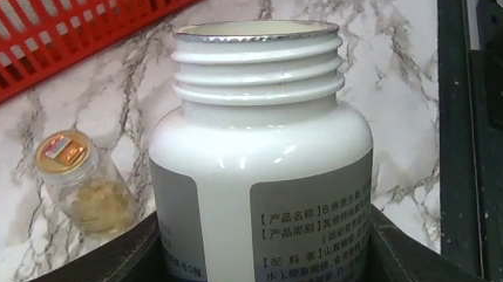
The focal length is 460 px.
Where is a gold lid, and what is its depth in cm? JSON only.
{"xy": [61, 152], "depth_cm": 31.4}
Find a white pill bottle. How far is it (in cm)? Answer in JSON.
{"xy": [262, 159], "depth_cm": 8.3}
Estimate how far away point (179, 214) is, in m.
0.090
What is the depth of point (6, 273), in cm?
36.4
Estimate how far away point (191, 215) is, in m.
0.088
